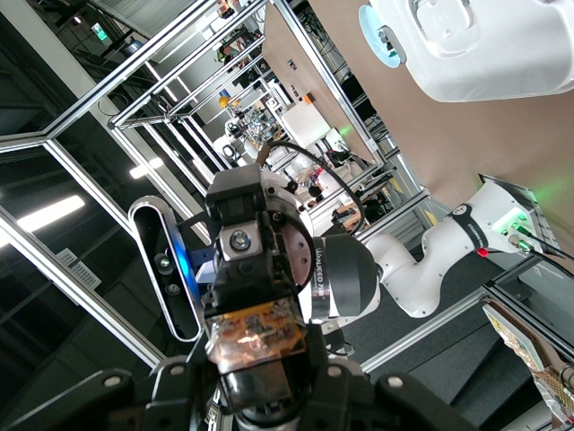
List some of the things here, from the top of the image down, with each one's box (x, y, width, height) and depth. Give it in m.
- white plastic container: [370, 0, 204, 101], 0.437 m
- aluminum frame: [42, 0, 175, 138], 1.304 m
- light blue disc: [359, 4, 41, 64], 0.947 m
- aluminum frame: [0, 207, 166, 161], 0.948 m

